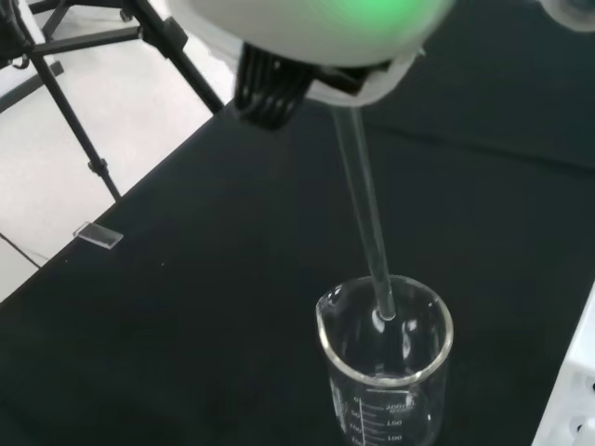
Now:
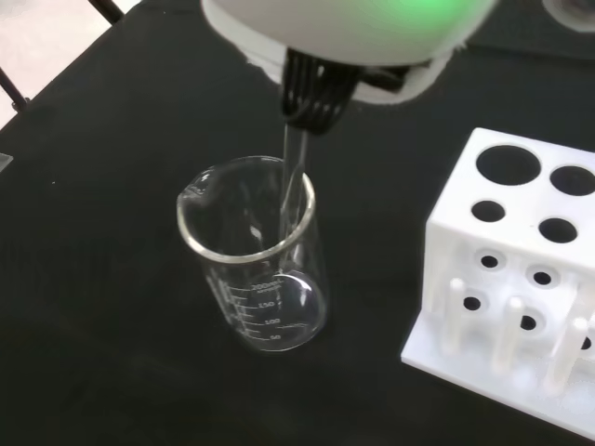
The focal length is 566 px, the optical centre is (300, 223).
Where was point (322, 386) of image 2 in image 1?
out of view
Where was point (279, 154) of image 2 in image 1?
[379, 255]
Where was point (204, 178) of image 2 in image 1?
[336, 292]
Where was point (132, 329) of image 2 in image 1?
[241, 424]
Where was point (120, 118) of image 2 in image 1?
[224, 205]
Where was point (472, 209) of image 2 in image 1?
out of view
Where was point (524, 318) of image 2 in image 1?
out of view
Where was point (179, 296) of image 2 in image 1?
[286, 394]
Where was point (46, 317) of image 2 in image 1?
[157, 402]
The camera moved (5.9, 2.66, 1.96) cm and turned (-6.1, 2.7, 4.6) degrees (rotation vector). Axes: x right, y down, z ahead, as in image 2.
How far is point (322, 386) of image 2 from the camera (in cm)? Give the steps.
Same point in image 1: out of view, so can't triangulate
Depth: about 31.7 cm
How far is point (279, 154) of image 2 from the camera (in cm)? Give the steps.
Same point in image 1: (379, 255)
Lens distortion: small
Without the rotation = (379, 255) rotated by (6.1, -2.7, -4.6) degrees = (352, 189)
Shift in x = 352 - 279 = 73 px
Pixels from centre = 352 - 300 = 52 px
Depth = (focal length * move right - pixels from centre * move ahead) / shift = (566 * 5.9 - 52 * 1.96) / 73 = (3339.4 - 101.92) / 73 = 3237.48 / 73 = 44.3 cm
